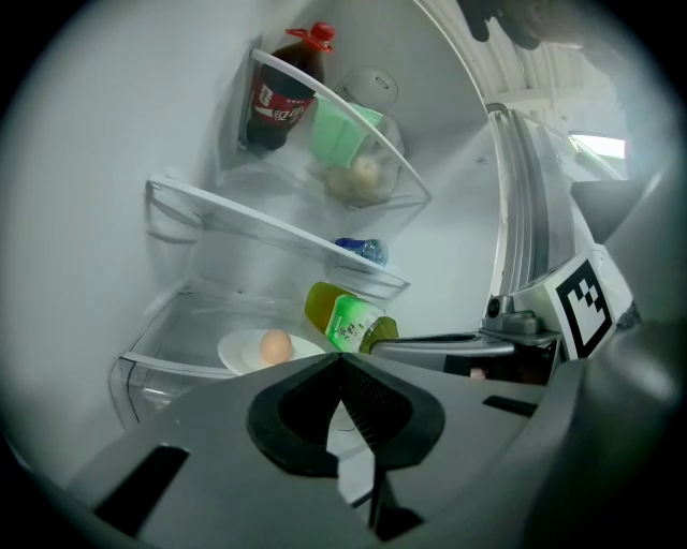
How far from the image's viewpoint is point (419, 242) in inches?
12.63

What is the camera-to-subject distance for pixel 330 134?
0.749 feet

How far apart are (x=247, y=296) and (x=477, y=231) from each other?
1.726 ft

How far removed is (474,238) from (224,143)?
486 millimetres

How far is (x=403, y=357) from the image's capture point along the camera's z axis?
115 mm

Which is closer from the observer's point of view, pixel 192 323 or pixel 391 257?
pixel 192 323

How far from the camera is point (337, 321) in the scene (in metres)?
0.31

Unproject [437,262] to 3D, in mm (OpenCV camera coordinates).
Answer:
(186, -24, 285)

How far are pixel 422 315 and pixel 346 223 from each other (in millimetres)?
367

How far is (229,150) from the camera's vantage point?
0.25m

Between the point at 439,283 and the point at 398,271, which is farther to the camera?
the point at 398,271

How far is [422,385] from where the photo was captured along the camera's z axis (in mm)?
55

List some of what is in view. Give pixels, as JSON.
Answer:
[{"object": "red-capped cola bottle", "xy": [282, 97]}, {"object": "plate", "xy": [238, 351]}]

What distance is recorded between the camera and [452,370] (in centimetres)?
8.6

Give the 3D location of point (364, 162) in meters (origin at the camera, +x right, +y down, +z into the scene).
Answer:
(0.053, -0.252, 0.319)

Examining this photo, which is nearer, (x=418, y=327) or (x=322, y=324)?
(x=418, y=327)

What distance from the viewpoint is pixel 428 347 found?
0.340ft

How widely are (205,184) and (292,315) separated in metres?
0.38
